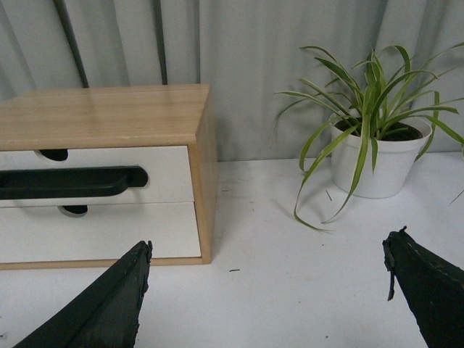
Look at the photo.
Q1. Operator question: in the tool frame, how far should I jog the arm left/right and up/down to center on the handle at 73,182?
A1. 19.1 cm to the left, 10.0 cm down

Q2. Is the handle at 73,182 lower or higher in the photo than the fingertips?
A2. higher

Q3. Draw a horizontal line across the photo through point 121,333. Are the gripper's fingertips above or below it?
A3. above

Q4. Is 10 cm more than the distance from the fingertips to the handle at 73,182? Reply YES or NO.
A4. NO

